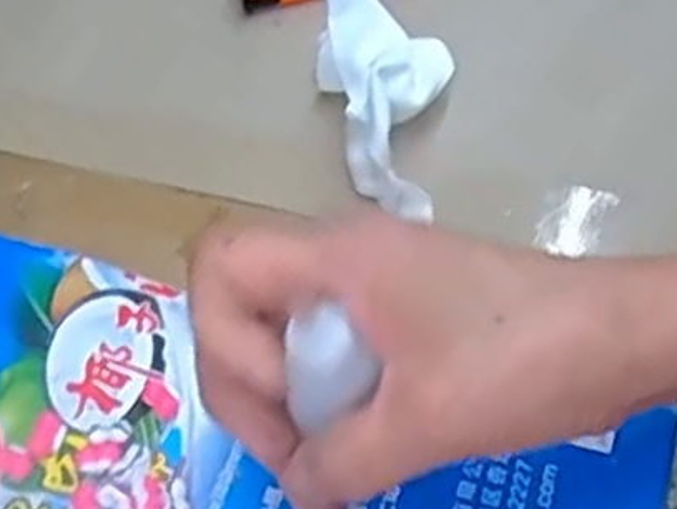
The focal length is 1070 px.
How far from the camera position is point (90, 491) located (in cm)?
34.2

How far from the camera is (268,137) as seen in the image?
1.361 feet

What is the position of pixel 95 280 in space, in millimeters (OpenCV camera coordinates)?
(-88, 9, 388)

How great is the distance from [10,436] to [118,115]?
0.14m

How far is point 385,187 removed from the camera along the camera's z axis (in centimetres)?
39.1

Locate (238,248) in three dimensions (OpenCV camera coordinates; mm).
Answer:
(-26, -2, 275)

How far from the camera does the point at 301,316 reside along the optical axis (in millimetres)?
269

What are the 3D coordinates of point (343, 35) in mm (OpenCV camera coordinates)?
(2, -85, 408)

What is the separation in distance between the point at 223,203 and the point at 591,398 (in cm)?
18.9

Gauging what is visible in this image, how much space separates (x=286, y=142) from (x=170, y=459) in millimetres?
131

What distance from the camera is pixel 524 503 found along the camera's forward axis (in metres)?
0.33

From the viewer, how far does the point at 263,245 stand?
0.27 m

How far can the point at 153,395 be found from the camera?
14.08 inches

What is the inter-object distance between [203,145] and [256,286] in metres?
0.16

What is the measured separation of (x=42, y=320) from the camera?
381 mm

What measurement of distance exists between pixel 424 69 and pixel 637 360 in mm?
180

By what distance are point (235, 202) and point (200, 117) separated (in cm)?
4.4

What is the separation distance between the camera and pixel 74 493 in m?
0.35

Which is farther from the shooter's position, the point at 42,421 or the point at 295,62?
the point at 295,62

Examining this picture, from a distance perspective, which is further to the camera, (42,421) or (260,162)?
(260,162)
